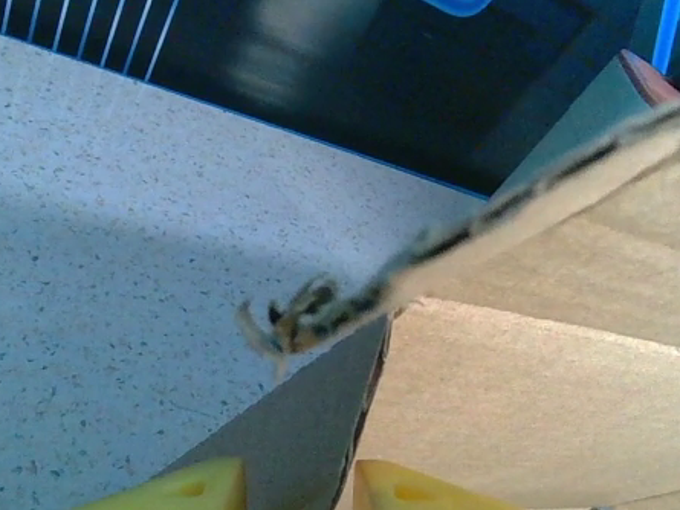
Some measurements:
**When you look at this photo, can you tell me which of the two, point x=314, y=481 or point x=298, y=159, is positioned farther away from the camera that took it?**
Point x=298, y=159

**Estimate depth: point x=150, y=348.**
Approximately 0.302 metres

**How much deeper does point x=72, y=193 sit in the image than the box at x=315, y=428?**
Approximately 0.253 metres

**Who is nearer to the camera, point x=633, y=83 or point x=240, y=86?**
Point x=633, y=83

**Estimate the camera's range to point x=396, y=199.**
Approximately 0.556 metres

**How much distance lies between point x=396, y=199 and point x=633, y=83, point to point?**
Approximately 0.222 metres

